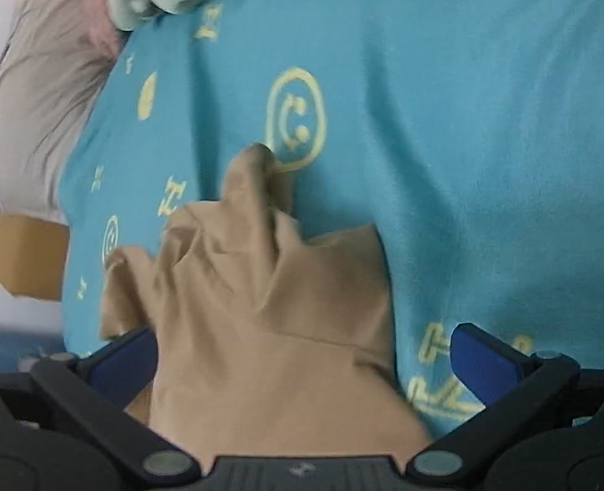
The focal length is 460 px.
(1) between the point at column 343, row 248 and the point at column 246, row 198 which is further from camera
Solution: Probably the point at column 246, row 198.
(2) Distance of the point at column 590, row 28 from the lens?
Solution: The point at column 590, row 28 sits about 5.3 inches away.
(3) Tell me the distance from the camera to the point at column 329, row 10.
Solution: The point at column 329, row 10 sits about 10.7 inches away.
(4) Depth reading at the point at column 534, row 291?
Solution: 6.1 inches or so.
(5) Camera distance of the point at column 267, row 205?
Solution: Its depth is about 10.0 inches.
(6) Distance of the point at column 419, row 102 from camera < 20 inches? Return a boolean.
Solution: true
